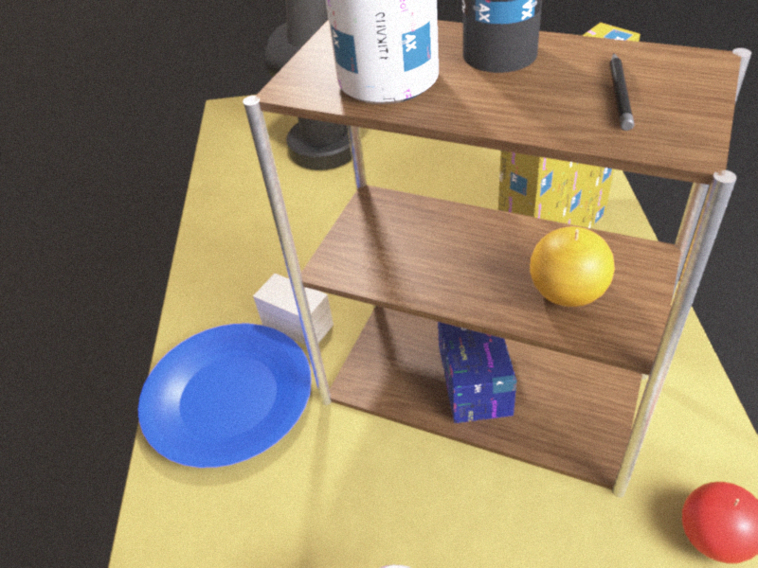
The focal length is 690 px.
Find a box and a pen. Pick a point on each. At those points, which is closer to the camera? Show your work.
Box: at (477, 374), depth: about 75.8 cm
Pen: at (621, 94), depth: about 49.2 cm
Compare the depths: 49.2 < 75.8
Closer: pen
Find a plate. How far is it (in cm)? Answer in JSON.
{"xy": [225, 395], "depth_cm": 86.0}
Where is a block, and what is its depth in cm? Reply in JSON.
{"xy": [284, 310], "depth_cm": 87.6}
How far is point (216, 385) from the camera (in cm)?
87.1
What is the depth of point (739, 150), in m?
2.208
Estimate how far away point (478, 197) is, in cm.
108.7
